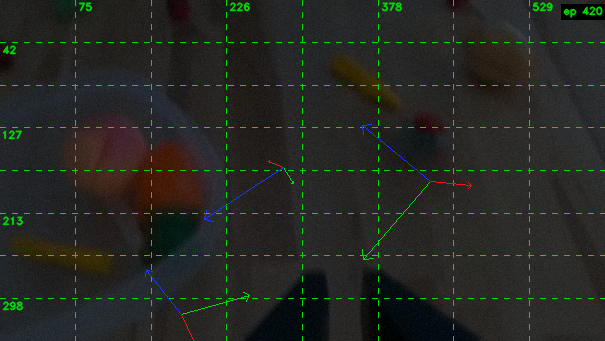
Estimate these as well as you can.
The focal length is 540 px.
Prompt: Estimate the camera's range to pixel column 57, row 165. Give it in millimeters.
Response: ~376 mm.

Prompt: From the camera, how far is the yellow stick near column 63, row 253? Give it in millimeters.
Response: ~324 mm.

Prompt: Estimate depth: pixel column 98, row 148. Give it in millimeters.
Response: ~325 mm.

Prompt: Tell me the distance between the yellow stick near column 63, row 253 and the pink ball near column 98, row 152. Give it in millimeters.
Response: ~66 mm.

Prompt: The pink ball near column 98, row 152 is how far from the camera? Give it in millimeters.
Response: ~325 mm.

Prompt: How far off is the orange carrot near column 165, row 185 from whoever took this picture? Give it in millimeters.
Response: ~320 mm.

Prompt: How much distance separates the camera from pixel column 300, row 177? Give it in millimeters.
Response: ~374 mm.

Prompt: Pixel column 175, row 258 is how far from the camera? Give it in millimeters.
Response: ~295 mm.

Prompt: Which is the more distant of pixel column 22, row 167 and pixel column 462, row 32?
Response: Pixel column 462, row 32.

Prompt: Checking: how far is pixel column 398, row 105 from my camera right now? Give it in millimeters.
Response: ~410 mm.

